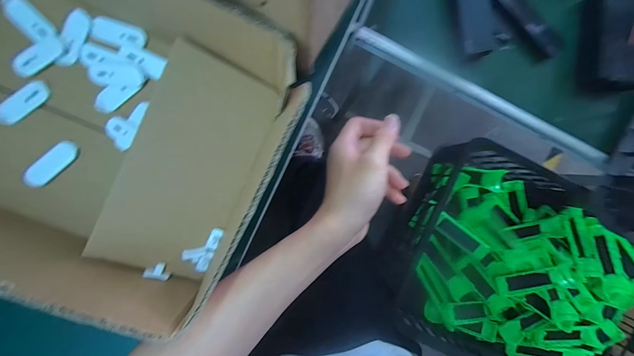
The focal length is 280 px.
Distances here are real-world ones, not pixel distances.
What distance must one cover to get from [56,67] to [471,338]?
865mm

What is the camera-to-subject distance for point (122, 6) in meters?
0.250

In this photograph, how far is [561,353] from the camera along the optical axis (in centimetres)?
66.2

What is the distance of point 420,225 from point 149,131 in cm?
51.4

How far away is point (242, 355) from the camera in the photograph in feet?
0.841

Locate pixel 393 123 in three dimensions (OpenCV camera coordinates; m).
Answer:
(0.075, -0.054, 0.271)

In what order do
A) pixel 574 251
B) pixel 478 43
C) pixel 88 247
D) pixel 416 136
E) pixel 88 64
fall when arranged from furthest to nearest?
pixel 416 136 → pixel 574 251 → pixel 478 43 → pixel 88 64 → pixel 88 247

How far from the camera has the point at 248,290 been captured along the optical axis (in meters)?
0.233

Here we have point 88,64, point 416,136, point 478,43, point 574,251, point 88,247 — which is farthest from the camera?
point 416,136

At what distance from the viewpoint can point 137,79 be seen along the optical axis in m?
0.254

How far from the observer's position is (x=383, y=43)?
1.005 feet

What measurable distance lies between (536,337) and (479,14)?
73.3 centimetres

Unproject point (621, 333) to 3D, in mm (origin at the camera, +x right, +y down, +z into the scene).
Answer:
(729, 374, 663)

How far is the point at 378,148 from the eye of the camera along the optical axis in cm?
24.9

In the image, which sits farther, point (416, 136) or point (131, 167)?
point (416, 136)

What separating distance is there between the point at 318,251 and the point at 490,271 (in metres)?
0.576

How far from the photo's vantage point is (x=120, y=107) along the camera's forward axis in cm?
25.3

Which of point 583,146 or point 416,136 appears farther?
point 416,136

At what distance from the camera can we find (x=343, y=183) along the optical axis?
0.811 feet

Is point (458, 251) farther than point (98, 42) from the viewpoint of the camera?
Yes

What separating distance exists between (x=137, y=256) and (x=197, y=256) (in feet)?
0.292

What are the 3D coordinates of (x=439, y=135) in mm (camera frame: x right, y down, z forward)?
(488, -170, 1100)

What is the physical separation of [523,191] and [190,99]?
73.1cm
